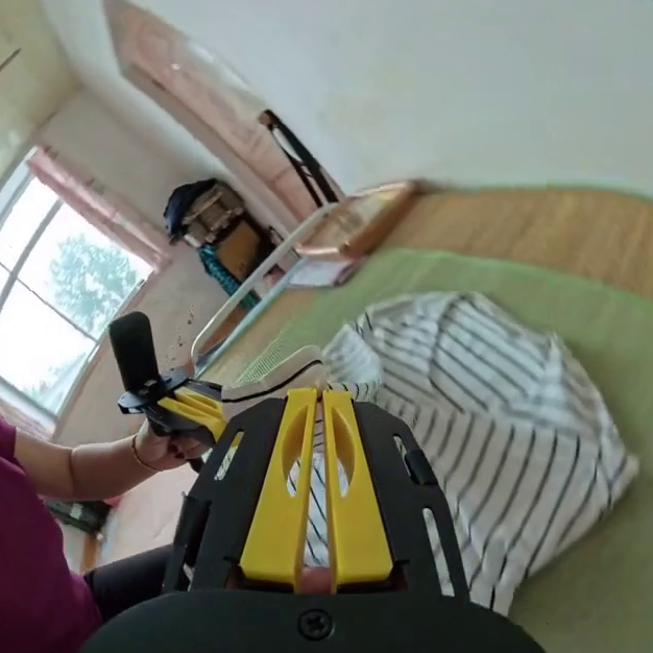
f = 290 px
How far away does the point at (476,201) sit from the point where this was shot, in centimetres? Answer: 66.0 centimetres
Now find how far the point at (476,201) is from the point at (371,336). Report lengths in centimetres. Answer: 45.4 centimetres
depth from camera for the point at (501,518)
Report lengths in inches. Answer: 8.0 inches
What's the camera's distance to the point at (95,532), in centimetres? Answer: 237.4 centimetres
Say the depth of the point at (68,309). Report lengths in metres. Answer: 2.571 metres
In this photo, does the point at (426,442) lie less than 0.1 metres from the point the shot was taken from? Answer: no
